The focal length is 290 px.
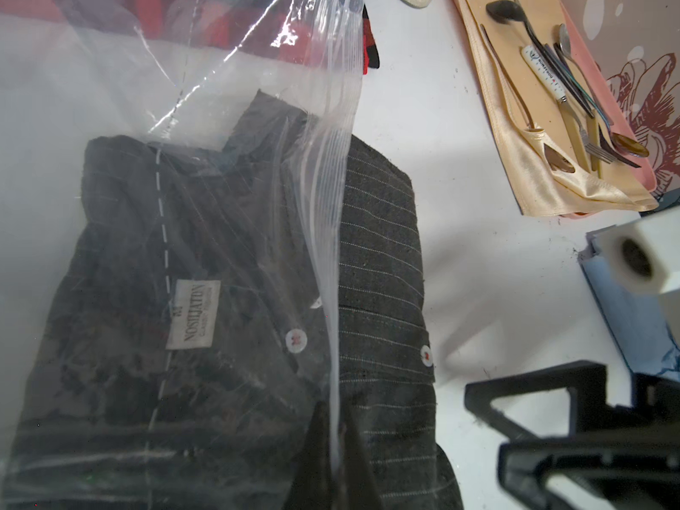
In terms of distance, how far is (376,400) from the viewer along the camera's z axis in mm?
142

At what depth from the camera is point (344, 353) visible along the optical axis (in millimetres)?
142

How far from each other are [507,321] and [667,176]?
0.409 m

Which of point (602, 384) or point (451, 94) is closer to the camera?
point (602, 384)

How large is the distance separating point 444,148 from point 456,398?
21.1 cm

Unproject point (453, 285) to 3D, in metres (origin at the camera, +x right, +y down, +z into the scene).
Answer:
(0.094, 0.024, 0.243)

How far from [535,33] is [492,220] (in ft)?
1.072

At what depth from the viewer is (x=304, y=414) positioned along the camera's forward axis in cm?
13.5

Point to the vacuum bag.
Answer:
(231, 88)

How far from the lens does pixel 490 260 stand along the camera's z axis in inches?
10.64

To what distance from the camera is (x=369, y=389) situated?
143 mm

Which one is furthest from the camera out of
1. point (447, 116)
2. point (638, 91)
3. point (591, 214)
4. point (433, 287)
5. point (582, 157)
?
point (638, 91)

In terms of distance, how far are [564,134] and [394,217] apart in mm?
347

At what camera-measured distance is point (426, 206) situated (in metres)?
0.255

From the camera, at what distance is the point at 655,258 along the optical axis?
0.121 metres

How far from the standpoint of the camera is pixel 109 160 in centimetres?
14.3

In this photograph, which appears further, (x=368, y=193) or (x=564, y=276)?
(x=564, y=276)

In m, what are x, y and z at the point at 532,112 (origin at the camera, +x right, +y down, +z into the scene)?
(0.239, -0.166, 0.362)
